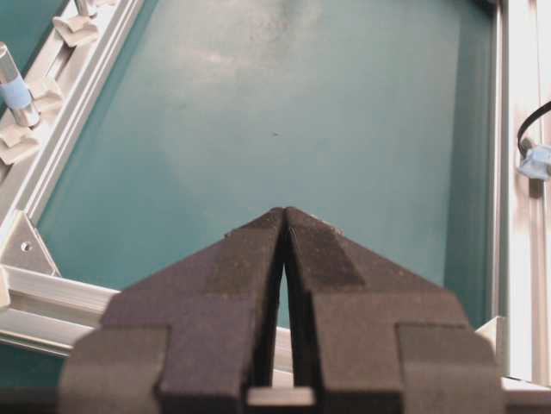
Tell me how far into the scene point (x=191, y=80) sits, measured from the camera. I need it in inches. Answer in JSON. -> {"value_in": 13.6}
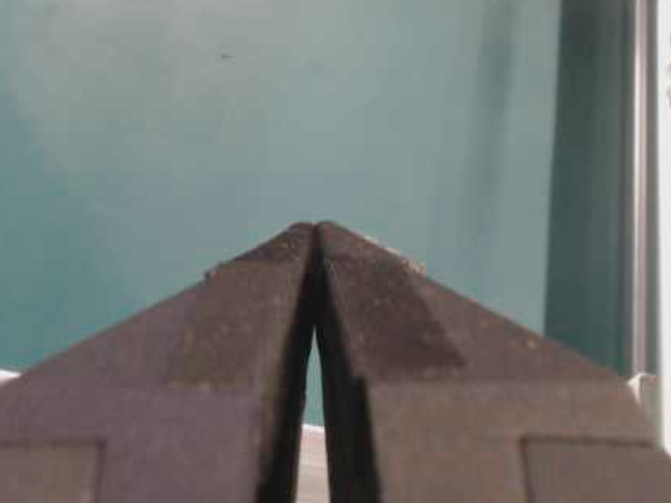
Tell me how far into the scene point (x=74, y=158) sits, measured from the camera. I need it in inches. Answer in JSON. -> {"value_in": 11.7}
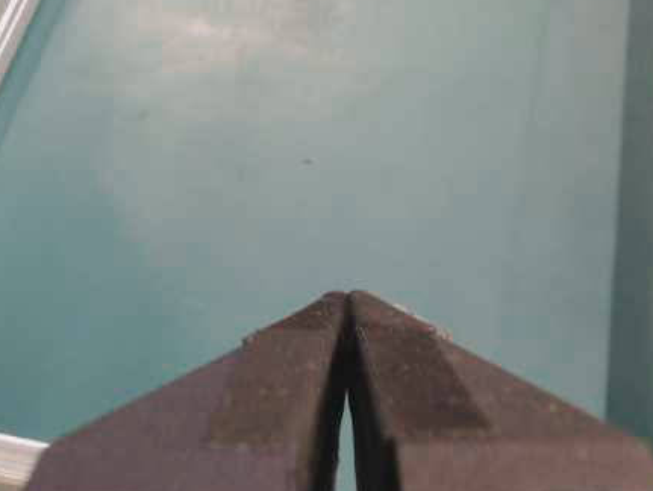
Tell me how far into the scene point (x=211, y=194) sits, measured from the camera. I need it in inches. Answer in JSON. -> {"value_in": 12.6}
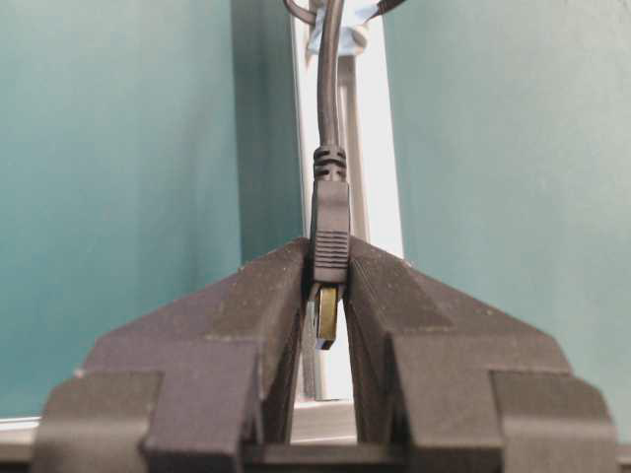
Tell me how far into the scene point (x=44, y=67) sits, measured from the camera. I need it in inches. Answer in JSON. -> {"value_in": 9.0}
